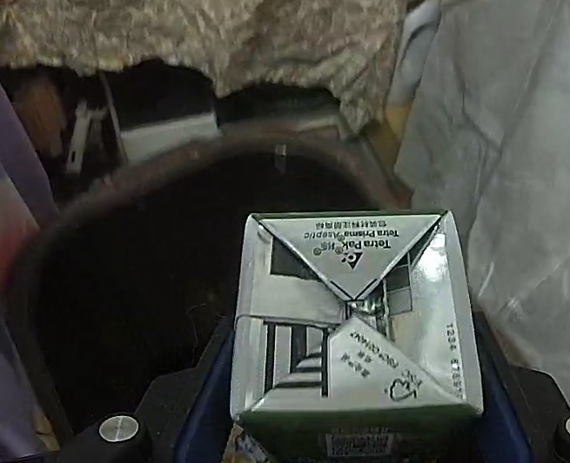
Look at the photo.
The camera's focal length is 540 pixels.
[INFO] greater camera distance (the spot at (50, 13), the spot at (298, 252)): the spot at (50, 13)
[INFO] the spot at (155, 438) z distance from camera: 83 mm
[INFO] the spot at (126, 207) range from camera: 292 mm
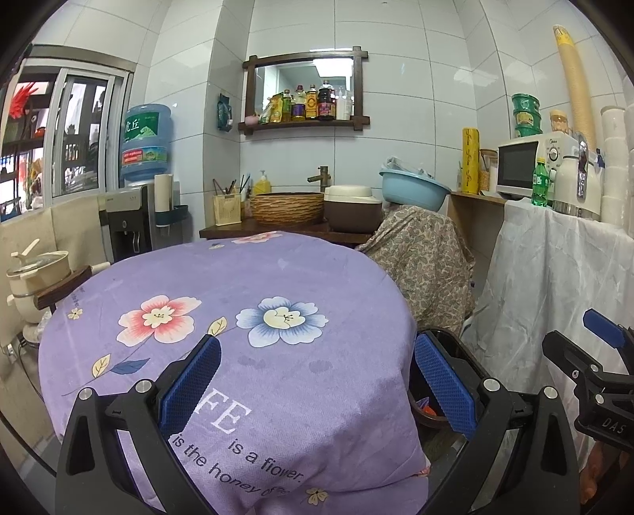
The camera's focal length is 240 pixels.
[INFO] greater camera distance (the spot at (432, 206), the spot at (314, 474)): the spot at (432, 206)
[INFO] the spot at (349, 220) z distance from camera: 921 mm
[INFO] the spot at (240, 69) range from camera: 1094 mm
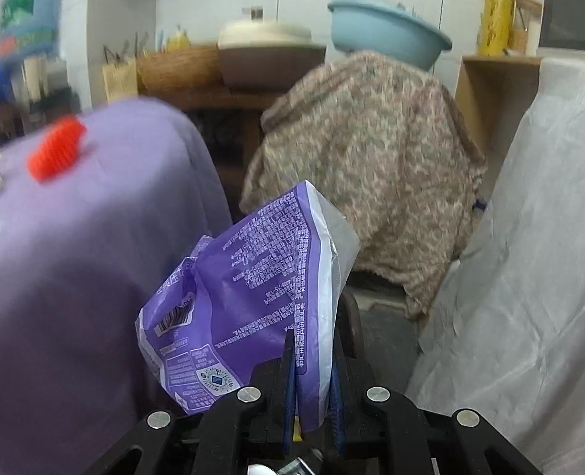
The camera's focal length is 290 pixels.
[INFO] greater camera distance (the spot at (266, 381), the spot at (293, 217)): the spot at (293, 217)
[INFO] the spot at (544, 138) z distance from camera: 274 mm
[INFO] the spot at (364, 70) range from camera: 546 mm
